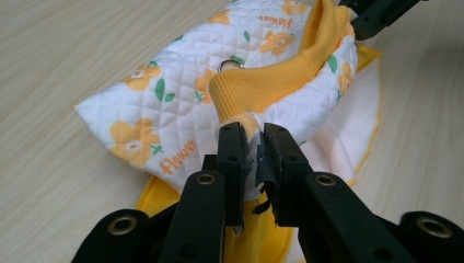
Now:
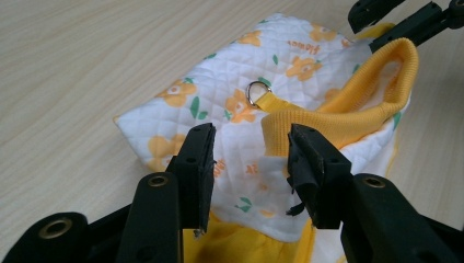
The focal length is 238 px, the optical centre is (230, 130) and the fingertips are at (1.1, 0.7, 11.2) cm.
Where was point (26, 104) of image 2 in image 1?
out of view
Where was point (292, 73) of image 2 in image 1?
[266, 49]
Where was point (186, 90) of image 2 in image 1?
[150, 73]
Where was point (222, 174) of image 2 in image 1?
[191, 155]
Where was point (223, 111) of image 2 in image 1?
[193, 92]
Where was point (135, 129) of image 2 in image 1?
[95, 116]
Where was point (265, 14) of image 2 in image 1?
out of view
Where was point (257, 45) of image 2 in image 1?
[226, 23]
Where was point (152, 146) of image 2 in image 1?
[114, 132]
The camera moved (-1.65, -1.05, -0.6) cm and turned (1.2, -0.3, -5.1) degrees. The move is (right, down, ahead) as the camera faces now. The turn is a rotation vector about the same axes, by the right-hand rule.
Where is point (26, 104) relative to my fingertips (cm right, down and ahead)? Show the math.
Same point in image 1: out of view, so can't triangulate
Depth by eye ≈ 16.9 cm
Right of the camera ≈ -14.7 cm
Down from the camera ≈ -1.9 cm
Offset = (right, down, depth) − fingertips = (-14.7, -1.9, 16.9) − (1.1, 0.7, 11.2) = (-15.8, -2.6, 5.7) cm
Would closing now pinch that exact spot? no
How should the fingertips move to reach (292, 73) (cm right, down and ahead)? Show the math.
Same point in image 1: (266, 49)
Lens distortion: small
With the camera's turn undone = (266, 49) rotated by (-1.2, 0.3, 5.1) degrees = (274, 58)
Shift in x = 274 − 292 = -18 px
Pixels from centre = 274 − 230 = 44 px
Depth = (focal length × move right − pixels from centre × move ahead) / shift = (238 × (-1.65) − 44 × (-0.6)) / (-18) = (-392.7 − (-26.4)) / (-18) = -366.3 / (-18) = 20.4 cm
Right of the camera = (x − centre x) × depth / focal length = (292 − 230) × 20.4 / 238 = 5.3 cm
Down from the camera = (y − centre y) × depth / focal length = (73 − 130) × 20.4 / 238 = -4.9 cm
Offset = (right, down, depth) − fingertips = (5.3, -4.9, 20.4) − (1.1, 0.7, 11.2) = (4.2, -5.6, 9.2) cm
Would closing now pinch that exact spot? no
